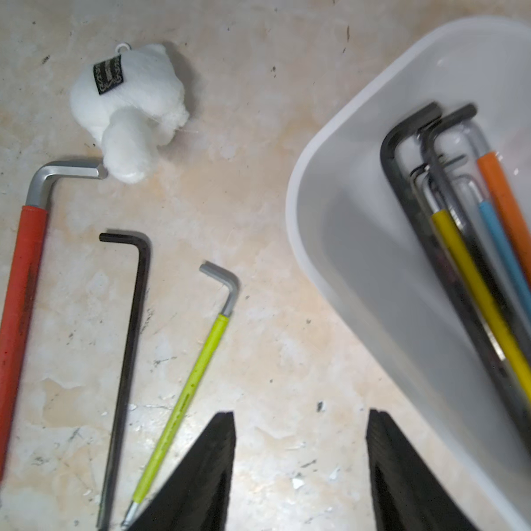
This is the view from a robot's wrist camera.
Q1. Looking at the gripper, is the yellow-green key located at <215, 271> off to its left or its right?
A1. left

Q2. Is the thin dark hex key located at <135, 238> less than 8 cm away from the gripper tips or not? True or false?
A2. false

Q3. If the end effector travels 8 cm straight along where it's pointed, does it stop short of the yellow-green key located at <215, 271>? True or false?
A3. true

